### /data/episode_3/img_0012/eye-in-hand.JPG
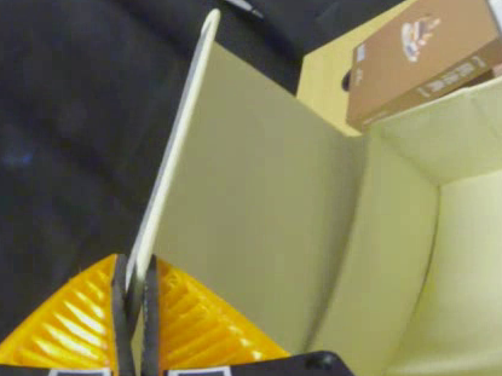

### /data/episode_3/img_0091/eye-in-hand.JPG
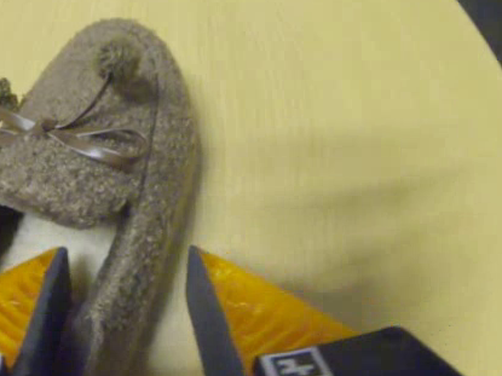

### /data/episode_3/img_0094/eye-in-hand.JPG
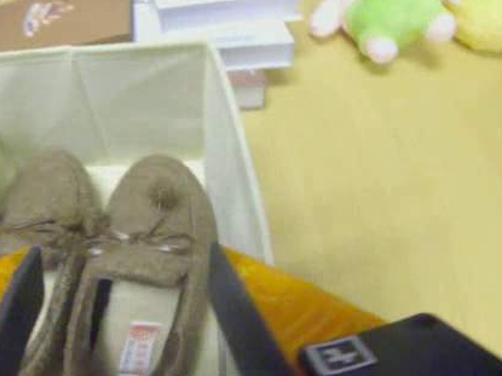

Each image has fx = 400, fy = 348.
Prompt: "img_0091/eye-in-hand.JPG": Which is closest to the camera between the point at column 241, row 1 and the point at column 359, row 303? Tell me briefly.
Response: The nearer one is the point at column 359, row 303.

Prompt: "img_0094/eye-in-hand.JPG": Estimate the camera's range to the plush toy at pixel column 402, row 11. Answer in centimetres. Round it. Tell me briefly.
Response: About 43 cm.

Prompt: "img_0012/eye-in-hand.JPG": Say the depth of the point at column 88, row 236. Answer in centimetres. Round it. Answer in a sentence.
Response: The camera is 61 cm from the point at column 88, row 236.

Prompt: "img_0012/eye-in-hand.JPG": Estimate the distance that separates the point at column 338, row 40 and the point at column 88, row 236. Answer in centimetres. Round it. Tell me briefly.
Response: About 67 cm, straight-line.

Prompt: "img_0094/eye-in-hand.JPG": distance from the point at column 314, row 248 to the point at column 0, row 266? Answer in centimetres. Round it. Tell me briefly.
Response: roughly 28 cm

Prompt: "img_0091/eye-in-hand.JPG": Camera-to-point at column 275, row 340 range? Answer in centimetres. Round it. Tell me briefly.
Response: Somewhere near 10 cm.

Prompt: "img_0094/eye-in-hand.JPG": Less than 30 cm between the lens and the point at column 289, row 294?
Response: yes

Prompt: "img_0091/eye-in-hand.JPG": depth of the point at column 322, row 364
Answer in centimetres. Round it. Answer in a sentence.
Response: The camera is 8 cm from the point at column 322, row 364.

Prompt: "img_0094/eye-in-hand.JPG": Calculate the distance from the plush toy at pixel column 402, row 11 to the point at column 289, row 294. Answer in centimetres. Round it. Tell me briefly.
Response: 46 cm or so.

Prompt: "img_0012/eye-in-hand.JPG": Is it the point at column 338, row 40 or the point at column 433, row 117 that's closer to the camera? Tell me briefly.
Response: I'd say the point at column 433, row 117.

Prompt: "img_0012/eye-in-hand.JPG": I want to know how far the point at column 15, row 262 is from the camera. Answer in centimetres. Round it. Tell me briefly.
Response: About 52 cm.

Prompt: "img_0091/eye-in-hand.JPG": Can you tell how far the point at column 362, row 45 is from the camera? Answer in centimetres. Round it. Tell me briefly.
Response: Looks like 27 cm.

